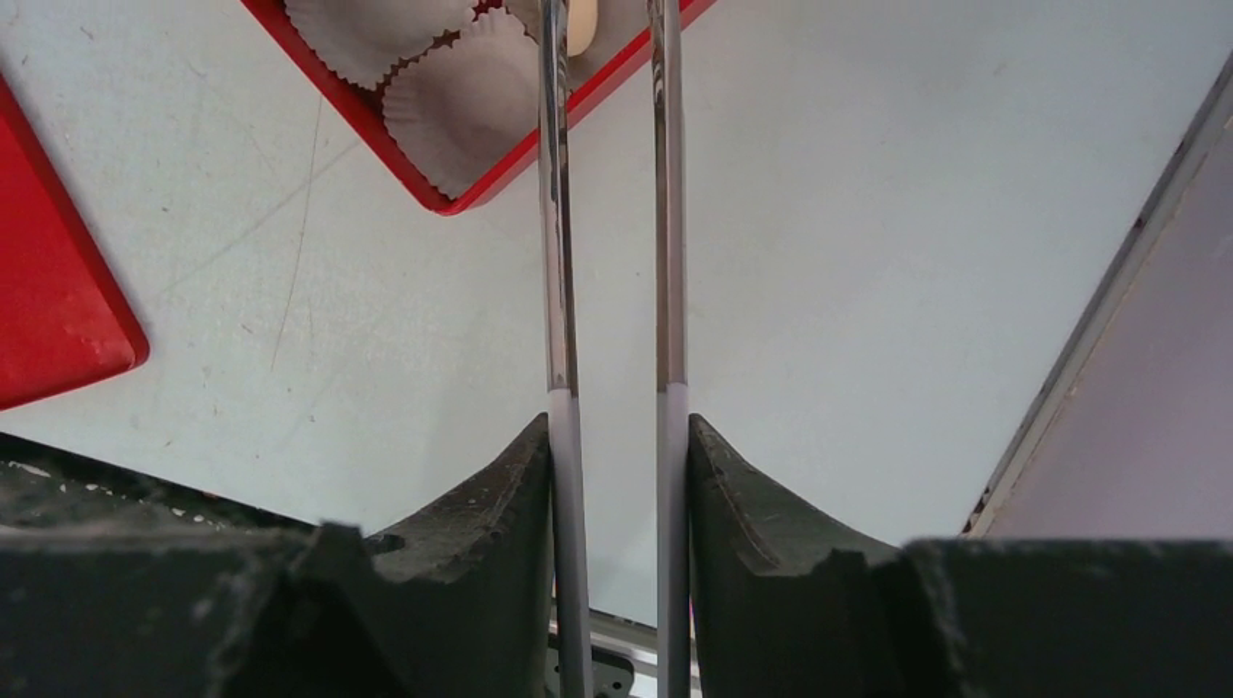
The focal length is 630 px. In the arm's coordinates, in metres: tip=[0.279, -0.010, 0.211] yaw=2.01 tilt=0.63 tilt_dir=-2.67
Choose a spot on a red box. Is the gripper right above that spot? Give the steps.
Red box: at (356, 102)
Where the gripper would land: (631, 287)
Error right in the picture ≈ -0.129 m
Error up in the picture ≈ 0.095 m
Picture right, in the arm's axes = (cos(yaw), sin(yaw)) = (cos(2.01), sin(2.01)) = (-0.425, 0.905)
Picture up, in the arm's axes = (-sin(yaw), cos(yaw)) = (-0.905, -0.425)
Move = error right * picture right + error up * picture up = -0.129 * (-0.425, 0.905) + 0.095 * (-0.905, -0.425) = (-0.031, -0.157) m
Goal = tip + move = (0.279, -0.010) + (-0.031, -0.157) = (0.248, -0.167) m
Length of the move = sqrt((-0.031)^2 + (-0.157)^2) = 0.160 m
Lined up (within 0.02 m)? 0.160 >= 0.02, so no
